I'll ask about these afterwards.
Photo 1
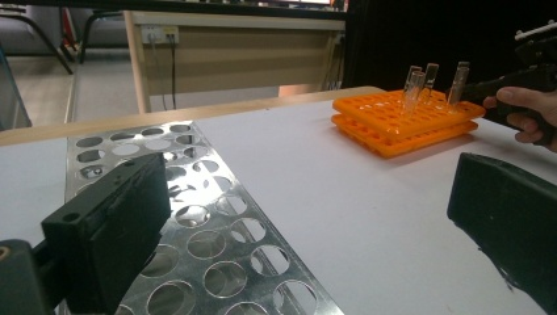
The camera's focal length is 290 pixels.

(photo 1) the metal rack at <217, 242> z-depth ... 14.9 centimeters
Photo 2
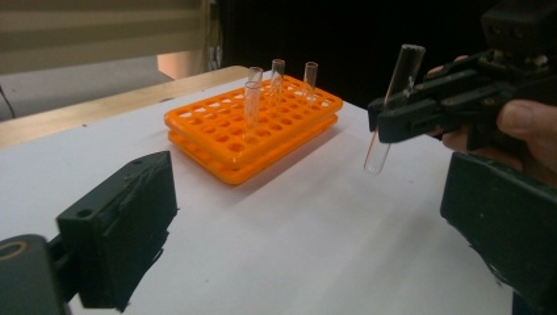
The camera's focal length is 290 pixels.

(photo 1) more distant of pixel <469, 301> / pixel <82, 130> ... pixel <82, 130>
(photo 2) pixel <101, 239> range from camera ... 5.9 centimeters
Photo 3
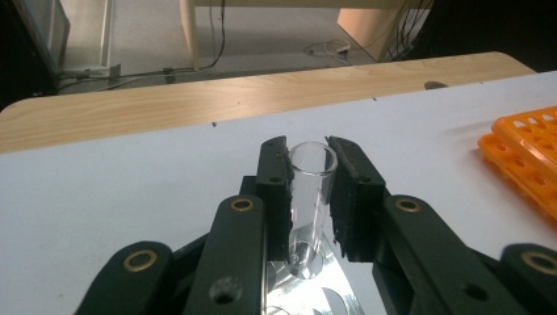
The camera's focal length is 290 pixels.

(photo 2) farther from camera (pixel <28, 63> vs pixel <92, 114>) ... pixel <28, 63>
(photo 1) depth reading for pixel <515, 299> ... 21.7 centimeters
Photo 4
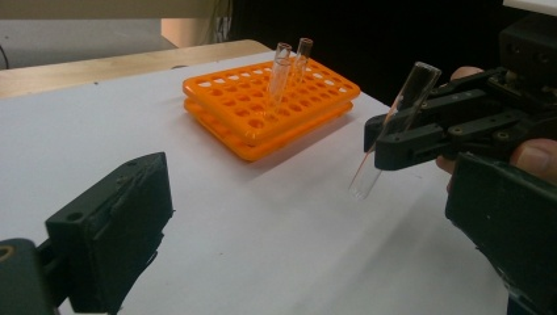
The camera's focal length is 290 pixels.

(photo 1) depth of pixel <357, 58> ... 151.8 centimeters
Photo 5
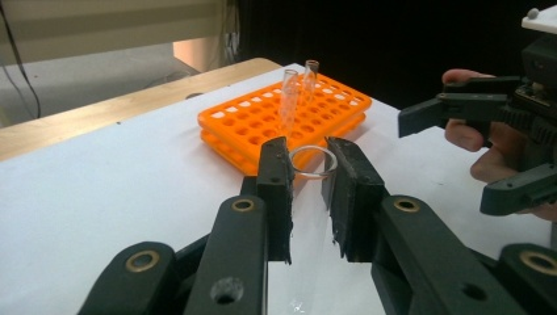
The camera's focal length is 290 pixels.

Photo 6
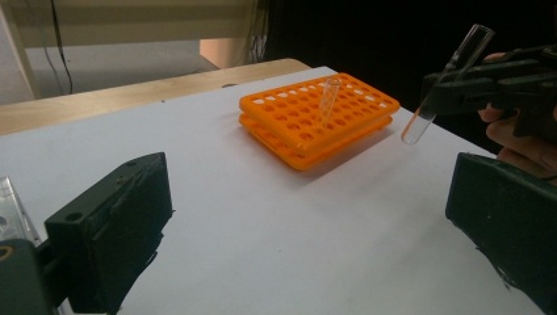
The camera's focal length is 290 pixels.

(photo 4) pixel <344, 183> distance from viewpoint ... 33.7 centimeters
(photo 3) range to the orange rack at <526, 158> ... 25.7 centimeters
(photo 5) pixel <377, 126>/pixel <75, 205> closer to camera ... pixel <75, 205>
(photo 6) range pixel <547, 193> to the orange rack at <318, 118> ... 27.0 centimeters
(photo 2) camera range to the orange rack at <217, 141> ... 31.9 centimeters
